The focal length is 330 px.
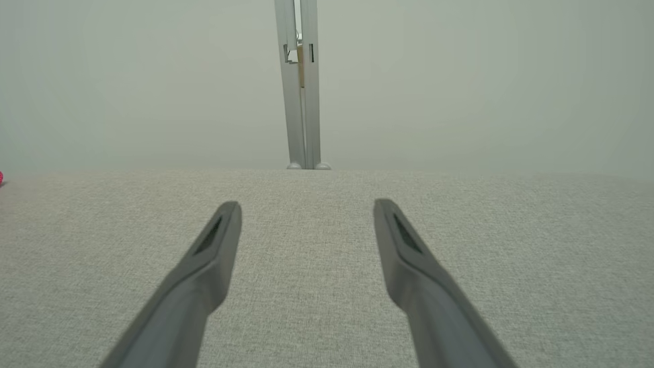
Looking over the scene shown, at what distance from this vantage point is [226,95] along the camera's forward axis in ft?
2.362

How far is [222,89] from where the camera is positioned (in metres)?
0.717

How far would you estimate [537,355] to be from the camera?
21.9cm

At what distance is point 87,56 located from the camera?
70.2 centimetres

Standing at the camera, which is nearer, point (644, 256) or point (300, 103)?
point (644, 256)

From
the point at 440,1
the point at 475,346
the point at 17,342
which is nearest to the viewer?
the point at 475,346

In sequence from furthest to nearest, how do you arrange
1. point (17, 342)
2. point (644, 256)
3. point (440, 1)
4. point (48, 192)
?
point (440, 1)
point (48, 192)
point (644, 256)
point (17, 342)

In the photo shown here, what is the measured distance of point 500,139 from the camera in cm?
71.7

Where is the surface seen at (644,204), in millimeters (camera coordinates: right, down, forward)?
(352, 22, 388)

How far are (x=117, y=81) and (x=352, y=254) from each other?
72.9cm

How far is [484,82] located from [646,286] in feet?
1.584

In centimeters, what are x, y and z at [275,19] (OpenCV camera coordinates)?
(-10.0, -32.3, 64.2)

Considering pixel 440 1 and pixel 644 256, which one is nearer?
pixel 644 256

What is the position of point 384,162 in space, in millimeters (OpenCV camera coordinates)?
(128, -48, 766)

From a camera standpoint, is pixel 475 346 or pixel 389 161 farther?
pixel 389 161

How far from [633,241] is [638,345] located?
135 millimetres

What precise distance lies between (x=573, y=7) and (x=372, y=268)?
2.037 feet

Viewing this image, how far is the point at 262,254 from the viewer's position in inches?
11.69

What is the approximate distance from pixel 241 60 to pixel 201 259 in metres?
0.680

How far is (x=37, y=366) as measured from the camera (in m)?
0.203

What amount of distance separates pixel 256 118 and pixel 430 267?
0.703m

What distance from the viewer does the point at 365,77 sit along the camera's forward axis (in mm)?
681

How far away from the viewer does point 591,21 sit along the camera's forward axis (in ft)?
1.974
